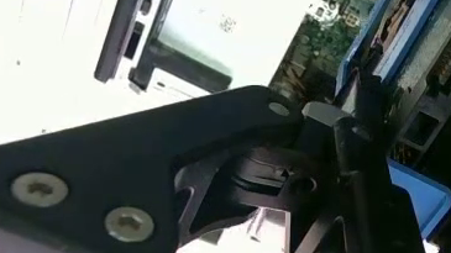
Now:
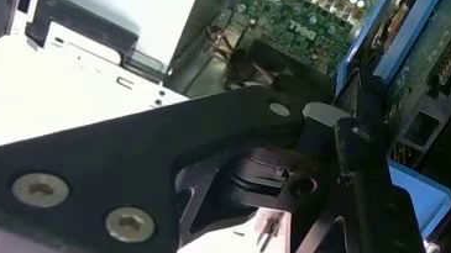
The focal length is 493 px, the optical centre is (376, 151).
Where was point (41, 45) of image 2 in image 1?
[143, 88]
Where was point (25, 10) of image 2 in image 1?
[130, 57]
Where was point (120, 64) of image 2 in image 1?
hidden
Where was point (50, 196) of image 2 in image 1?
on the gripper
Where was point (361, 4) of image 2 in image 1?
hidden
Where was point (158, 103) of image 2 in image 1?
hidden
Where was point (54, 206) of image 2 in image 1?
on the gripper
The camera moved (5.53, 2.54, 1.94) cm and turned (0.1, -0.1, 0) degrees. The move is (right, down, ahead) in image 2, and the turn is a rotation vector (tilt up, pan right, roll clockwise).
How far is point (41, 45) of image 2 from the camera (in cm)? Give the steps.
Match in image 1: (143, 88)
Lens distortion: too large to triangulate
Estimated depth ≈ 30.1 cm
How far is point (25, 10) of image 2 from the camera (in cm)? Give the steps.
Match in image 1: (130, 57)
Lens distortion: too large to triangulate
Estimated depth ≈ 29.3 cm
